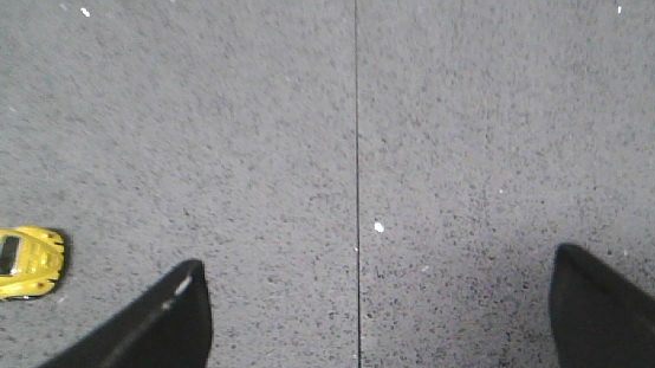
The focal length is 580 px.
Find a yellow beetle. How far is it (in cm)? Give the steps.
Pixel: (30, 250)
Edge pixels: (31, 226), (31, 297)
Apparent size = 297 - 226 = 71 px
True size: about 4.6 cm
Depth = focal length * true size / apparent size = 580 * 4.6 / 71 = 37.6 cm
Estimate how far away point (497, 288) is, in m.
0.354
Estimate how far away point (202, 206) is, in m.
0.402
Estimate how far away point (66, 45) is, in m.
0.481
